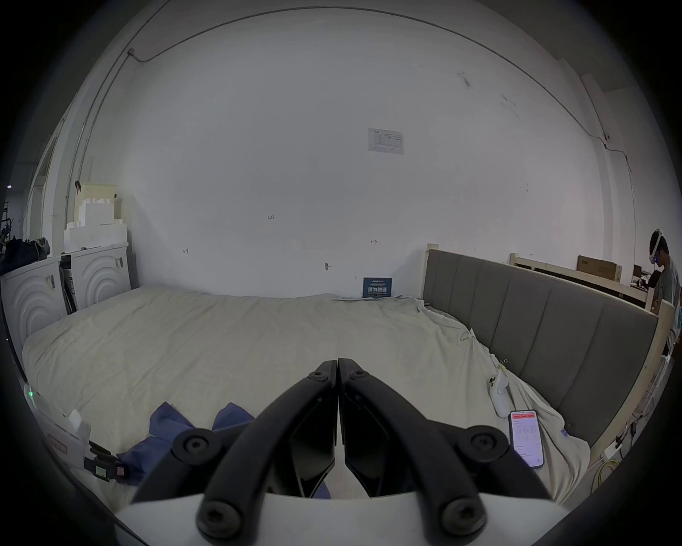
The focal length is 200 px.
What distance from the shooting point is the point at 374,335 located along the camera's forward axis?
691 mm

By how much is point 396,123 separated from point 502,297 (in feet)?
3.778

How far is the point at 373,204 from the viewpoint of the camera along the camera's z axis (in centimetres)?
111.9

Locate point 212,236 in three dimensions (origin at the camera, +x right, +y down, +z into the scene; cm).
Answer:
(-81.9, -23.5, 110.0)

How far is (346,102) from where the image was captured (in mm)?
973

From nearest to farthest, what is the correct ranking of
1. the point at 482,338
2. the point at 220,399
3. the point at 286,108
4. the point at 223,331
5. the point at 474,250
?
the point at 220,399 → the point at 482,338 → the point at 223,331 → the point at 286,108 → the point at 474,250

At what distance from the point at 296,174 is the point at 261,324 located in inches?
33.03

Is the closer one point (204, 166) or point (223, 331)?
point (223, 331)

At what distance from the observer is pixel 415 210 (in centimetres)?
113.4

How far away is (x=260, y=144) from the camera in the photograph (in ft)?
3.315

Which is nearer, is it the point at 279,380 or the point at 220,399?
the point at 220,399

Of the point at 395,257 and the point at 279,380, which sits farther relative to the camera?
the point at 395,257

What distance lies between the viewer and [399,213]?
1.134m

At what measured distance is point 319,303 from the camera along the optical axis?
103.1 cm

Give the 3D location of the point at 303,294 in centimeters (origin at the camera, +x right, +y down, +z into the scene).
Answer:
(-23.0, 12.3, 119.5)

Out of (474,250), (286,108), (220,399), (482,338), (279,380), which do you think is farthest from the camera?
(474,250)

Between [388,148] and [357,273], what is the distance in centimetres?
78.8

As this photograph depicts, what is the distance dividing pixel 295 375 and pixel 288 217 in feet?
2.893

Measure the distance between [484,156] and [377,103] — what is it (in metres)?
0.845

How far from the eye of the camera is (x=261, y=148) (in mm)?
1016

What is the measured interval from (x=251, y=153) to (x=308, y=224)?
0.589m

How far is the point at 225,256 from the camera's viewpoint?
3.699 ft

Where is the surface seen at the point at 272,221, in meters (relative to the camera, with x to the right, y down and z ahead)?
(-0.399, -0.302, 1.108)
